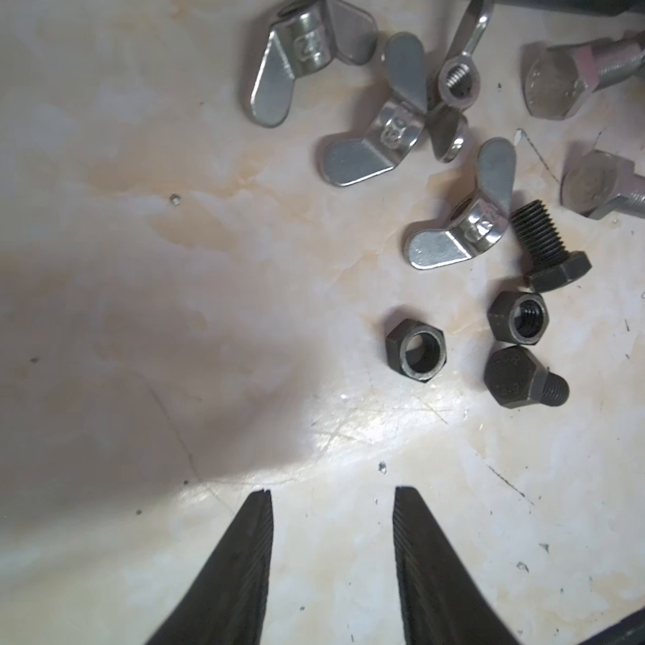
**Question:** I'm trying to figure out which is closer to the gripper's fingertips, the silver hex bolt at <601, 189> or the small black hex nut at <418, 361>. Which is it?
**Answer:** the small black hex nut

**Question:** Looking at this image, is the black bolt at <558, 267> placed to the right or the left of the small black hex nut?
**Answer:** right

